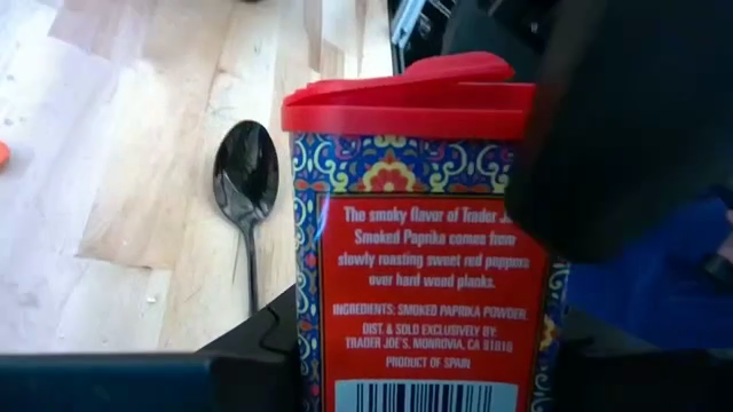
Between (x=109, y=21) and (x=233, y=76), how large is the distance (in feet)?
0.261

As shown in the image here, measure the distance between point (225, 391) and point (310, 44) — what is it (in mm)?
361

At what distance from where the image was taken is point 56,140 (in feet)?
0.628

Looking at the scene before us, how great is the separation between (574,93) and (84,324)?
0.216m

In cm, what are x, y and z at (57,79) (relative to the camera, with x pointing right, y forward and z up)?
(-17.1, 20.1, 7.1)

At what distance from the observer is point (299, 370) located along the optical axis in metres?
0.063

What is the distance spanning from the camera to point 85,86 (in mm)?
209

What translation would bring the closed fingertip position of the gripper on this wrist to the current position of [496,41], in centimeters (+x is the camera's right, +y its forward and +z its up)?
(3.3, 1.6, 7.6)

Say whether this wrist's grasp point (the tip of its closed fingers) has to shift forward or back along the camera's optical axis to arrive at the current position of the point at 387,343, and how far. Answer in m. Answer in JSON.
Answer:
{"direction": "back", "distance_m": 0.053}

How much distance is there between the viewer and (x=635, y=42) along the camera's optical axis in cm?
2.8

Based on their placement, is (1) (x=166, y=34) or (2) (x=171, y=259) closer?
(2) (x=171, y=259)

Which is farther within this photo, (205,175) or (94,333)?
(205,175)

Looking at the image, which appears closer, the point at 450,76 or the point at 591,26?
the point at 591,26

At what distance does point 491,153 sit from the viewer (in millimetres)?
50

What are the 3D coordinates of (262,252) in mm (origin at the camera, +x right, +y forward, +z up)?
(-70, 243, -28)

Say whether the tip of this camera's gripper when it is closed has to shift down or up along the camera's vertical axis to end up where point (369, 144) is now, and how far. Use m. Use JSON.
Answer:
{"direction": "up", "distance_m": 0.028}

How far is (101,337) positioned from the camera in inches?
6.87

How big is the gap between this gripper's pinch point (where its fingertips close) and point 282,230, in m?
0.166

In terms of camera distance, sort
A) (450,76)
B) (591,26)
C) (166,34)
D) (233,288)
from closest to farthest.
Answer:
(591,26)
(450,76)
(233,288)
(166,34)

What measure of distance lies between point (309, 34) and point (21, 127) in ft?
0.796

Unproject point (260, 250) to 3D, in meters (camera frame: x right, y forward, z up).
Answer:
(-0.072, 0.243, -0.027)

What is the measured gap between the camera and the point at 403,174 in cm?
5.1

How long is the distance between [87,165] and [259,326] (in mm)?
190

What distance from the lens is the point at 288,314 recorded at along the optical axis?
0.236 feet

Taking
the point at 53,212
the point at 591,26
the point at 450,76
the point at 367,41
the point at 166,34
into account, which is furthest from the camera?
the point at 367,41

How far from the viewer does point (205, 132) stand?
9.77 inches

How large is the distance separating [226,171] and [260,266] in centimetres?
6.4
